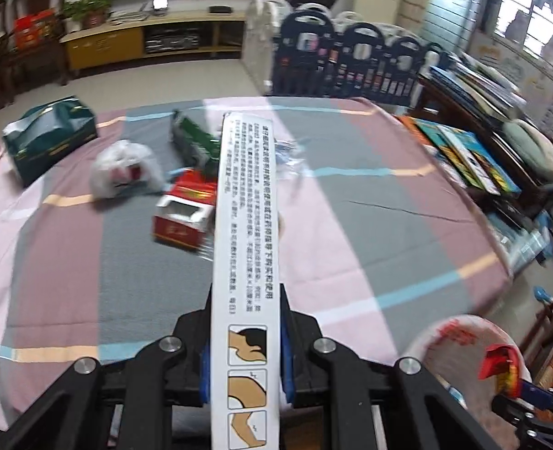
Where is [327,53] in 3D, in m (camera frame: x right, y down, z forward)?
(0.323, -0.990, 1.405)

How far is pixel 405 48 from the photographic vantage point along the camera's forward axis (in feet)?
4.742

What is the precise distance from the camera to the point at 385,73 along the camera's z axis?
158.4cm

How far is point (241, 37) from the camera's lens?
1940 millimetres

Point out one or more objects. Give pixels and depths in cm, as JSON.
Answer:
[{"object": "dark green box", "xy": [50, 139], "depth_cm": 30.1}, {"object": "long white box", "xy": [246, 285], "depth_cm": 9.0}, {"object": "white bag", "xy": [125, 169], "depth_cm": 29.7}, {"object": "green wrapper", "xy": [194, 143], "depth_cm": 33.1}, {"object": "counter", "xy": [372, 221], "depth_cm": 36.2}, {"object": "red carton", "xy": [184, 217], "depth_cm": 27.9}]

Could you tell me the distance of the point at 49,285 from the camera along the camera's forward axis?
0.222 meters

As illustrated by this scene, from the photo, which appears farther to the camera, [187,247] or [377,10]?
[377,10]

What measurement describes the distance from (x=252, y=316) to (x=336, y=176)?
355 mm

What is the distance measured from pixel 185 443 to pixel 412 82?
2.208m

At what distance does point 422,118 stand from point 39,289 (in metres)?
0.984

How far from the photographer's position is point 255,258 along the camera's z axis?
3.75 inches

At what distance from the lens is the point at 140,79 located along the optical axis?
163.2 centimetres

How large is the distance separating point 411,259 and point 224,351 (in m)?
0.318

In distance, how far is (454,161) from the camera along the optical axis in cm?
47.7

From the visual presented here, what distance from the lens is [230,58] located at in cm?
205.4

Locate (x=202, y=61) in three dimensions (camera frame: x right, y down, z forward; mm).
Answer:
(-566, -1328, 1938)

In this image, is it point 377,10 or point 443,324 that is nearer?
point 443,324
